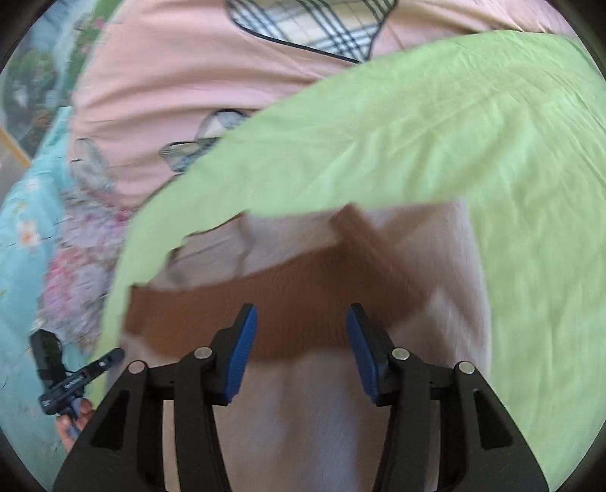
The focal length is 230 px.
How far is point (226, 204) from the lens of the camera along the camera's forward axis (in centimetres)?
28.0

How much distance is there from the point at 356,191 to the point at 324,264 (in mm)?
75

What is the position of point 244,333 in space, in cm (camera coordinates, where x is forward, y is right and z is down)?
(9.2, -2.4, 3.6)

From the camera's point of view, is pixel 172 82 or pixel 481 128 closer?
pixel 481 128

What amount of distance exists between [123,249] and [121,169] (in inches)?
8.89

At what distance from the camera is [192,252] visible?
25.7cm

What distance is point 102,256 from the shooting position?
1.557 ft

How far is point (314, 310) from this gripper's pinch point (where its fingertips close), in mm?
15

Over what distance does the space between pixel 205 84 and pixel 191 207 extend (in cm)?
19.9

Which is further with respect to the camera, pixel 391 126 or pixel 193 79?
pixel 193 79

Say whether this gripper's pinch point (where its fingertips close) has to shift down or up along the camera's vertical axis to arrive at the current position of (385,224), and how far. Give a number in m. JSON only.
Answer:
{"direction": "up", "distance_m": 0.053}

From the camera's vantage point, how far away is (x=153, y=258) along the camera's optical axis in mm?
346

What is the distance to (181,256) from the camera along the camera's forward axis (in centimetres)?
26.6

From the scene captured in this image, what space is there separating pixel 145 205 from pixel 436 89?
24.29 inches

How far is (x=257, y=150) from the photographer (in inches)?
11.37

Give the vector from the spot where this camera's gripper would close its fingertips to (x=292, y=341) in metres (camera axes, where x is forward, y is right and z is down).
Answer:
(0.007, -0.006, 0.021)

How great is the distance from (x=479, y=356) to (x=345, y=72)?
331 millimetres

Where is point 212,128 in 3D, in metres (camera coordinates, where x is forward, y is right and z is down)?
(0.338, -0.150, -0.204)

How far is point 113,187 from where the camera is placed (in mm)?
441

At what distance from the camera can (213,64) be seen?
0.236 metres

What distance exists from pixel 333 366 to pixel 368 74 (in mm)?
311

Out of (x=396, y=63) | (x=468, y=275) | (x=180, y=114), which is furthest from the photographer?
(x=180, y=114)

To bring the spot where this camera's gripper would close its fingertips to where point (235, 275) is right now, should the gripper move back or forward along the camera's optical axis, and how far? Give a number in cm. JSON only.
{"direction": "forward", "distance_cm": 8.8}

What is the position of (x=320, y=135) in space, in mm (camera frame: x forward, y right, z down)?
(239, 22, -127)

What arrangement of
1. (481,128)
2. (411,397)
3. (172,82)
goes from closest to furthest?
(411,397) → (481,128) → (172,82)

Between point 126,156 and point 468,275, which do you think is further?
point 126,156

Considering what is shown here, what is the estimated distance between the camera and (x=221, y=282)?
218 mm
